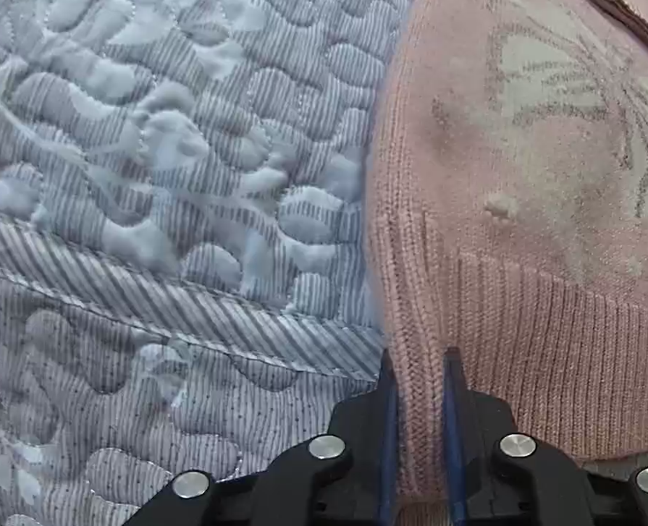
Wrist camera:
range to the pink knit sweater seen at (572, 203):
17.0 centimetres
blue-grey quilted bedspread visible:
True
